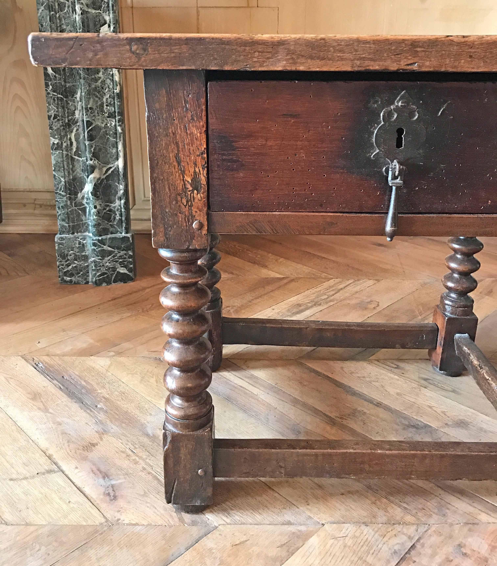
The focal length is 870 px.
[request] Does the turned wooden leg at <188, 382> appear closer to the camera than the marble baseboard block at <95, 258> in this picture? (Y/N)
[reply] Y
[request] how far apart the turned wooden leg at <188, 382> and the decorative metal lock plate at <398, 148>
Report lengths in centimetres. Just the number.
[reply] 47.7
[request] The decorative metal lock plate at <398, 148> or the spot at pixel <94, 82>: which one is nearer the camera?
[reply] decorative metal lock plate at <398, 148>
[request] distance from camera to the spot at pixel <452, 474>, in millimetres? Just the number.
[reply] 1397
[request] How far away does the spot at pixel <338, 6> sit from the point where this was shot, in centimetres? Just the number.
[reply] 250.2
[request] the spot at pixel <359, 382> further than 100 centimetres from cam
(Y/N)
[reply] Y
